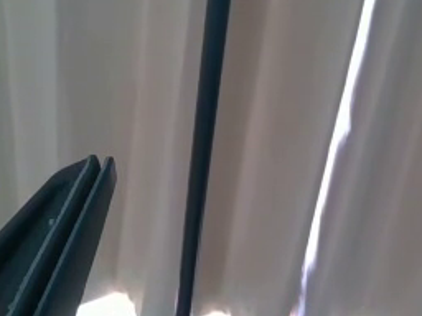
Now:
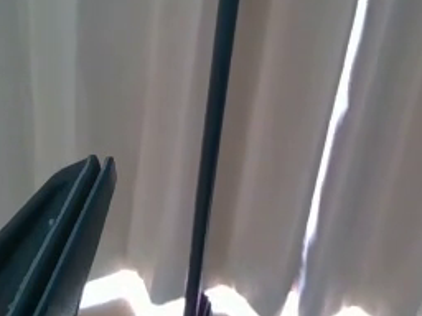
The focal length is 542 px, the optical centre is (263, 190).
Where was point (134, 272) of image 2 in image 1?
[124, 295]
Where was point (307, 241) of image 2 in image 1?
[307, 266]
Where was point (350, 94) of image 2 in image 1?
[353, 111]
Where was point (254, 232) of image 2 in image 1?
[250, 256]
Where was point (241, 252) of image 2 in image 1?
[236, 276]
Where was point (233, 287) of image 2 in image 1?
[228, 313]
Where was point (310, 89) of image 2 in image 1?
[310, 105]
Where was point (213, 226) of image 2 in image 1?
[206, 249]
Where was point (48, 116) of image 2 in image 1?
[27, 133]
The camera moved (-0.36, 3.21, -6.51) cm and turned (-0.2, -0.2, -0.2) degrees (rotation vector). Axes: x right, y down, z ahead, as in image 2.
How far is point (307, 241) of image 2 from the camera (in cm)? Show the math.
Same point in image 1: (307, 266)
Lens distortion: small
Corrected for the turn = (307, 266) rotated by (0.2, 0.2, 0.2) degrees = (309, 264)
Shift in y = 264 - 241 = 23 px
Pixels from centre = 264 - 190 = 74 px
Depth = (focal length * move down - pixels from centre * move ahead) / shift = (542 * 3.21 - 74 * (-6.51)) / 23 = (1739.82 - (-481.74)) / 23 = 2221.56 / 23 = 96.6 cm
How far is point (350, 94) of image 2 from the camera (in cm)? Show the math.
Same point in image 1: (353, 111)
Lens distortion: small
Corrected for the turn = (353, 111) rotated by (0.2, 0.2, 0.2) degrees = (355, 109)
Shift in y = 109 - 94 = 15 px
Pixels from centre = 109 - 190 = -81 px
Depth = (focal length * move down - pixels from centre * move ahead) / shift = (542 * 3.21 - (-81) * (-6.51)) / 15 = (1739.82 - 527.31) / 15 = 1212.51 / 15 = 80.8 cm
